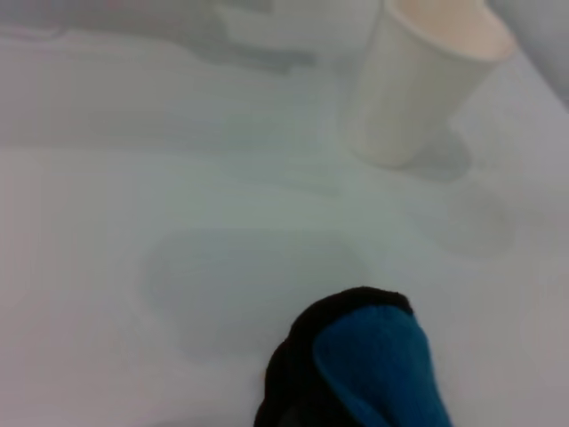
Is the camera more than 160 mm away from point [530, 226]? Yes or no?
Yes
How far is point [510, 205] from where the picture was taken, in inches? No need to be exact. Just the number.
15
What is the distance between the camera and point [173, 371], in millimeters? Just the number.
235
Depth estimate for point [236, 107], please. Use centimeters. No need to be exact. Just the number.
35
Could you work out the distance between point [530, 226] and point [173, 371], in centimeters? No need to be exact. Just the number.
26
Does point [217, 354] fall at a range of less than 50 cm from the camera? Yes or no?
Yes
